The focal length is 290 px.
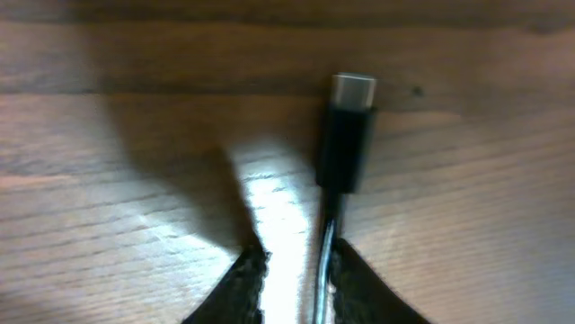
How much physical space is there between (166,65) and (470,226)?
106 mm

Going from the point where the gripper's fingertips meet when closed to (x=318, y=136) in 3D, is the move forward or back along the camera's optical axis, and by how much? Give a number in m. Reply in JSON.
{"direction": "back", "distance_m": 0.021}

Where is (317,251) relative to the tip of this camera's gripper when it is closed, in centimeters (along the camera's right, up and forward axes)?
(1.1, 0.5, 0.1)

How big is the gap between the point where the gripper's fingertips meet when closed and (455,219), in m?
0.06

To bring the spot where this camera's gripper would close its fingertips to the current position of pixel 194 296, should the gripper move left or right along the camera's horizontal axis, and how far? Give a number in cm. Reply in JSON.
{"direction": "left", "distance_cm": 3.0}

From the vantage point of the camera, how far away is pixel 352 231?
0.305 ft

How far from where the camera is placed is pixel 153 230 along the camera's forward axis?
0.08m

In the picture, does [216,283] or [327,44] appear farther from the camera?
[216,283]

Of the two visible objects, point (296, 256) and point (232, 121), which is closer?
point (232, 121)

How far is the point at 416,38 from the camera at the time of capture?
0.07 meters

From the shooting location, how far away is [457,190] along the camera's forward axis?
3.55 inches

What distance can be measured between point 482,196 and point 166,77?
0.10 m

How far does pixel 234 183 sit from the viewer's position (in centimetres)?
7.7

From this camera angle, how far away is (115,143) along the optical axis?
0.219ft

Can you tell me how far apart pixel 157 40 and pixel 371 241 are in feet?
0.28

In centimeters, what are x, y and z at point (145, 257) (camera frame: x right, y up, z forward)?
(-4.1, -2.9, 8.6)

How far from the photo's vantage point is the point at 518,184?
0.09 m

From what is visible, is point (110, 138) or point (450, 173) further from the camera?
point (450, 173)

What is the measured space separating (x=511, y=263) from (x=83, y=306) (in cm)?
15.7

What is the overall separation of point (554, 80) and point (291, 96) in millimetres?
69

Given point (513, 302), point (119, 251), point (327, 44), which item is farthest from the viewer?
point (513, 302)

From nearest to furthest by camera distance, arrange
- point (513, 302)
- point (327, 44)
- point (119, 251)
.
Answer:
point (327, 44), point (119, 251), point (513, 302)

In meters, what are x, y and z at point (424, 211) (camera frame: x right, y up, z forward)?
(0.045, -0.016, 0.093)

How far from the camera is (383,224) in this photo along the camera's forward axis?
0.306 ft

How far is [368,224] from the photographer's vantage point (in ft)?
0.30

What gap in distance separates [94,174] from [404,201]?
86 millimetres

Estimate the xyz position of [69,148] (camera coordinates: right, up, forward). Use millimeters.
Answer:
(-49, 3, 66)
